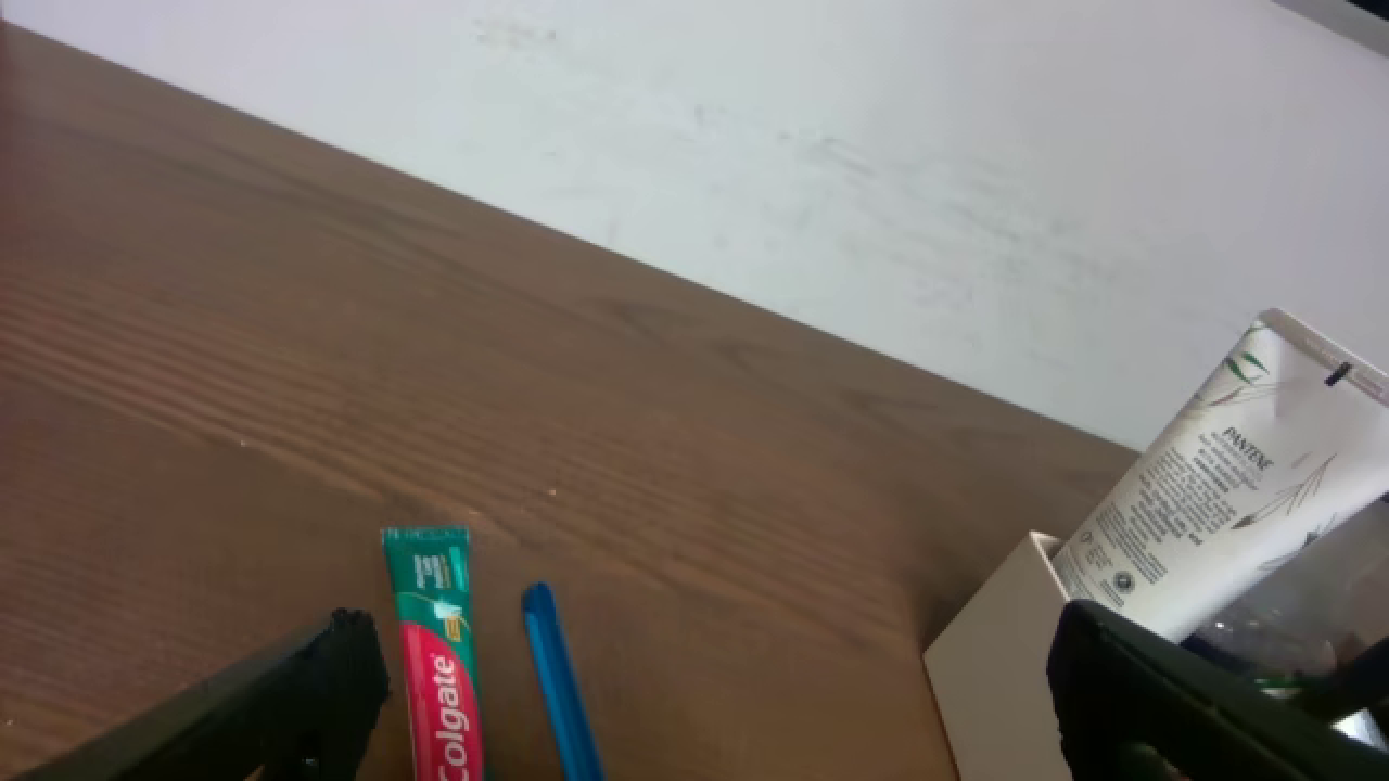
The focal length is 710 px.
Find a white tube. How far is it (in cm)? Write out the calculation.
Position in the image: (1266, 465)
Edges: (1164, 431), (1301, 548)
Apparent size = sqrt((1301 - 1164)^2 + (548 - 431)^2) = 180 px
Physical size ≈ 5.8 cm
Distance = focal length * physical size / apparent size = 710 * 5.8 / 180 = 22.9 cm
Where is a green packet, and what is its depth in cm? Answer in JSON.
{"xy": [426, 552], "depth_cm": 27.1}
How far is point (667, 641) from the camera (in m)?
0.30
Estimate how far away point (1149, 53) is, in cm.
50.4
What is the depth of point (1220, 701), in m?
0.07
